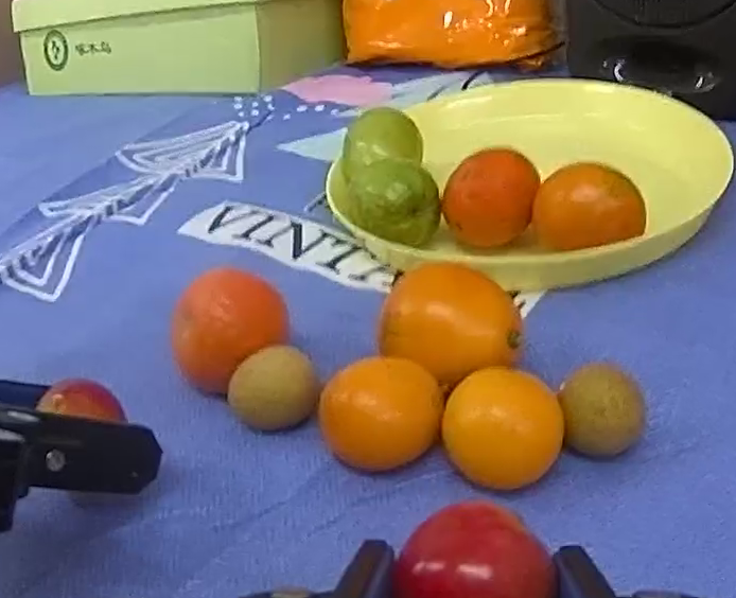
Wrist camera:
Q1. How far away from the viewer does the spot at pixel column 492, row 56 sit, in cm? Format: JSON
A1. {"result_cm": 51.6}

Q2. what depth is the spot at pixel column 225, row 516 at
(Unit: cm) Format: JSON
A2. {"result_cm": 21.6}

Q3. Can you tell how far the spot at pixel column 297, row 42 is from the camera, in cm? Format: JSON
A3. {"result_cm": 54.9}

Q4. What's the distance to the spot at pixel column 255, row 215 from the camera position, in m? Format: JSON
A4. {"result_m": 0.377}

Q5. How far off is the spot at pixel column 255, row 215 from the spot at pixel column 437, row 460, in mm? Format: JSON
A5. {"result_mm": 191}

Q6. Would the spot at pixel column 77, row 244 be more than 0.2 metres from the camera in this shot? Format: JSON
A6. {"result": true}

